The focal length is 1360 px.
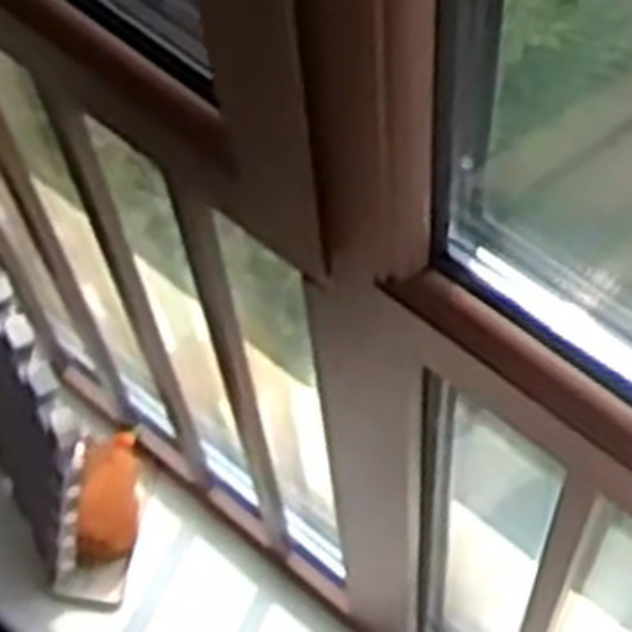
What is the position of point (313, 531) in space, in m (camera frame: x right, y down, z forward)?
(-0.002, 0.228, 1.489)

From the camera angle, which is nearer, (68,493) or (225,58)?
(225,58)

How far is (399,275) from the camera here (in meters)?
0.677

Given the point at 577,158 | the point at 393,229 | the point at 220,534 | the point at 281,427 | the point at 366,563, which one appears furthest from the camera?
the point at 577,158

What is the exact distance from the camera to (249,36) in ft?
1.794

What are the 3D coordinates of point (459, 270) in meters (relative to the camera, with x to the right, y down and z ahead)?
(0.070, -0.022, 0.665)

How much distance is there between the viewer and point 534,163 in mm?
2234

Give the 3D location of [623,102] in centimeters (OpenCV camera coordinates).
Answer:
(53.6, -37.0, 233.3)

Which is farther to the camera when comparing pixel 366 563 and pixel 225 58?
pixel 366 563

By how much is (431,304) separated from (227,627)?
919mm

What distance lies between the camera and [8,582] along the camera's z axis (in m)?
1.541

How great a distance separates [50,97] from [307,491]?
0.660 metres

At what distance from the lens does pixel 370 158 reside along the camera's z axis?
59.4 centimetres

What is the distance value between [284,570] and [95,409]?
0.277 m

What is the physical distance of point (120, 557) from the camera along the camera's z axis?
1552 mm

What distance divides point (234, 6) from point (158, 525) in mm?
1096

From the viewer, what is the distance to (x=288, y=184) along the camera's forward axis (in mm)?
640

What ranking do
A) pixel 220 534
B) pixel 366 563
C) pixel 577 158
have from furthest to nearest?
pixel 577 158, pixel 220 534, pixel 366 563

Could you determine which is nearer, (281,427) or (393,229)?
(393,229)

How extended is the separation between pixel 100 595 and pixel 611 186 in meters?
1.219

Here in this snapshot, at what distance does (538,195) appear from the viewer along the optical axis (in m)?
2.254

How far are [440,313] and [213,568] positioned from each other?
0.923m

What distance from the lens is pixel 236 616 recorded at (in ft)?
5.004
